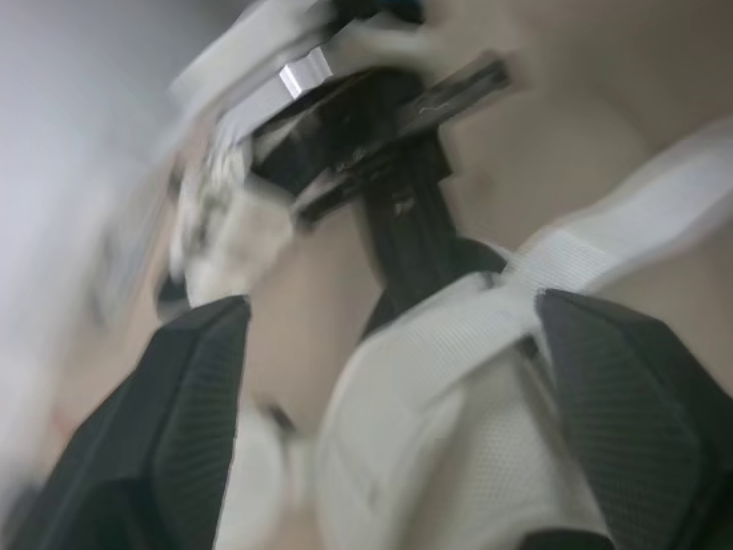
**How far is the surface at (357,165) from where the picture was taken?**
19.8 cm

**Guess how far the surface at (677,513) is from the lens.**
6.5 cm

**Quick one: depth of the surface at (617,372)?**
7.7 cm

